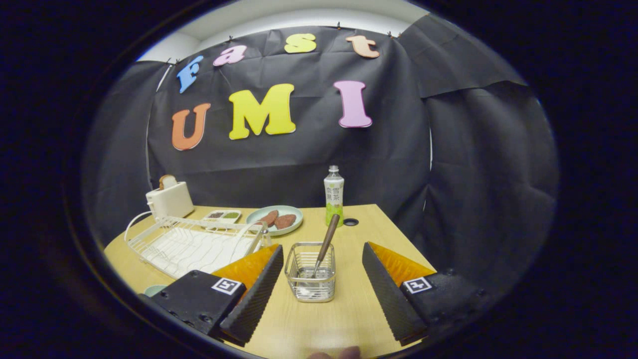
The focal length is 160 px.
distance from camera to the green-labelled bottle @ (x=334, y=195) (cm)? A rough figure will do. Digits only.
47

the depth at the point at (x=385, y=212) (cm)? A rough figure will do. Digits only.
81

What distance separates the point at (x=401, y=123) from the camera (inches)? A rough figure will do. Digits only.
28

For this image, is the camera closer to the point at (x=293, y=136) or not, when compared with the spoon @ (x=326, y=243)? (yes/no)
No

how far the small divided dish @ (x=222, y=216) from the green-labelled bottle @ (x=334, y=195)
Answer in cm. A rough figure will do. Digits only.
46

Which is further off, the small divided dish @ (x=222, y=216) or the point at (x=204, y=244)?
small divided dish @ (x=222, y=216)

